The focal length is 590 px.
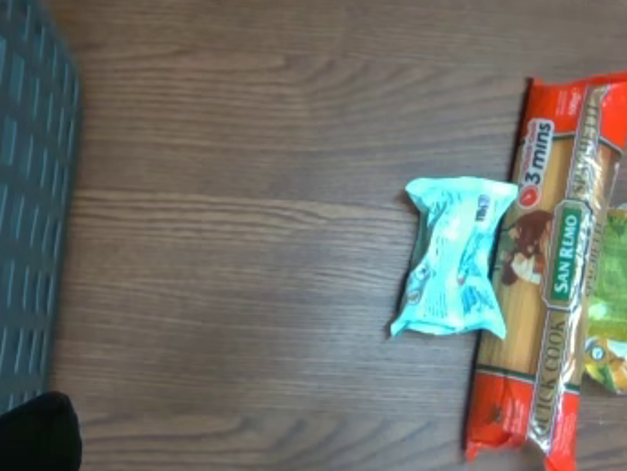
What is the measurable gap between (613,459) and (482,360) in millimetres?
126

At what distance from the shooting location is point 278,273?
456mm

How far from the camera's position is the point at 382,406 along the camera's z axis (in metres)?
0.434

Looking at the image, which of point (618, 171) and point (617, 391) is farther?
point (618, 171)

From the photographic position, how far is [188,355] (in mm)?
447

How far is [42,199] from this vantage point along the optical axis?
0.407 meters

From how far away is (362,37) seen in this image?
49.4 centimetres

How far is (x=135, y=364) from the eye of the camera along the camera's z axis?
1.469 feet

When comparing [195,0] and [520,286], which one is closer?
[520,286]

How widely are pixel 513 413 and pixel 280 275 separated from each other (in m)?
0.194

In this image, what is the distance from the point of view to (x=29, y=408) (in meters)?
0.093

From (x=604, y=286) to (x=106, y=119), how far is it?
0.402 metres

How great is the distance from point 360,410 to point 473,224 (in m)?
0.159

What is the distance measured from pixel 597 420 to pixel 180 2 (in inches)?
18.61

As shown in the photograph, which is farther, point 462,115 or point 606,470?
point 462,115

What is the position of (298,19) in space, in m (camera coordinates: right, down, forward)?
(-0.011, -0.183, 0.499)

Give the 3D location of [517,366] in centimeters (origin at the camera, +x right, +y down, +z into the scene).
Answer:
(14.0, 9.0, 39.5)

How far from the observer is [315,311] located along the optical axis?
1.476 ft

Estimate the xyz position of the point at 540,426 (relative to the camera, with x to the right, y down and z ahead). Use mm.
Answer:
(150, 126, 376)

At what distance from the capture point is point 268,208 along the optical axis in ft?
1.531

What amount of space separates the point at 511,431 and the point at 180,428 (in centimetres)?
23.2

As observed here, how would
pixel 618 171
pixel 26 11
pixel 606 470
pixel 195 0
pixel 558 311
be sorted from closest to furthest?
pixel 26 11
pixel 558 311
pixel 606 470
pixel 618 171
pixel 195 0

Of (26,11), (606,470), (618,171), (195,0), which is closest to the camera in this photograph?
(26,11)
